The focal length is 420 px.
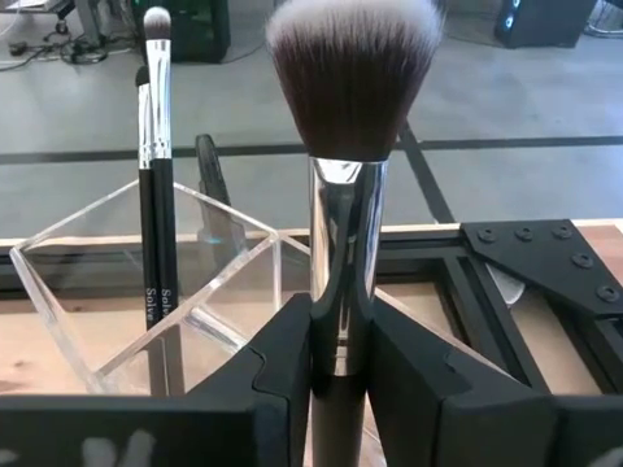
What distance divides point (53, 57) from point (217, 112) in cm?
121.1

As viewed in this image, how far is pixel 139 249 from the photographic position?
0.708 ft

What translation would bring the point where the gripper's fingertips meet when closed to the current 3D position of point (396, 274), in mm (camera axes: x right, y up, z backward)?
(38, -2, -111)

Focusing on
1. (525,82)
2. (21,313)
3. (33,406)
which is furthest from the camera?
(525,82)

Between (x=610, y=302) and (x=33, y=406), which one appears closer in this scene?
(x=33, y=406)

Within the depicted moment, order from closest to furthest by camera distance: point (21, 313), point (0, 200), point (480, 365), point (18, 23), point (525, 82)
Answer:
1. point (480, 365)
2. point (21, 313)
3. point (0, 200)
4. point (525, 82)
5. point (18, 23)

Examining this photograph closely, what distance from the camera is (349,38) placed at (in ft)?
0.221

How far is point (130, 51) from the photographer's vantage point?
8.211 feet

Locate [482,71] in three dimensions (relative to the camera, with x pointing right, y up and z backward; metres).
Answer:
(0.973, 0.924, -2.443)

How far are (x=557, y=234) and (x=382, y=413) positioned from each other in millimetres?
179

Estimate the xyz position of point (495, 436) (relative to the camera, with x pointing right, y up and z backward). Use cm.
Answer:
(2.1, -2.3, -4.8)

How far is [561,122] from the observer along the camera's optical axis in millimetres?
2065

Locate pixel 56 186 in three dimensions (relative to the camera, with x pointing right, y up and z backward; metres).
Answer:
(-0.985, 0.183, -1.580)

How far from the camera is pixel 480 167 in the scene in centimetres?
177.3

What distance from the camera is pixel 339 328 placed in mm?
86

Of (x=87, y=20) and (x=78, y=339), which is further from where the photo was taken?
(x=87, y=20)

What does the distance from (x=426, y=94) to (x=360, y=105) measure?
234.1cm

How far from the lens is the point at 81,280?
0.206m

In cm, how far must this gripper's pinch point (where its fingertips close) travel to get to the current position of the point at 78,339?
14.3

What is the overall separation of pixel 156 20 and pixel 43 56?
2.904 meters

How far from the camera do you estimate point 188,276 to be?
0.206 m

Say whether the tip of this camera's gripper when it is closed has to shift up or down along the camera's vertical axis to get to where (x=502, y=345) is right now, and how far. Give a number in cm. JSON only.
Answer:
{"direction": "down", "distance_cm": 2.9}

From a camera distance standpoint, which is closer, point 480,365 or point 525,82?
point 480,365

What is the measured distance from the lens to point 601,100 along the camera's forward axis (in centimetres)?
224.4

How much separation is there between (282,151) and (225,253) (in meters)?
1.642

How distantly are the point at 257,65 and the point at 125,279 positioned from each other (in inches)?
95.19

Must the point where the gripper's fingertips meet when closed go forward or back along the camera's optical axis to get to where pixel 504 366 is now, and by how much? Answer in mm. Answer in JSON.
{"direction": "forward", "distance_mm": 66}
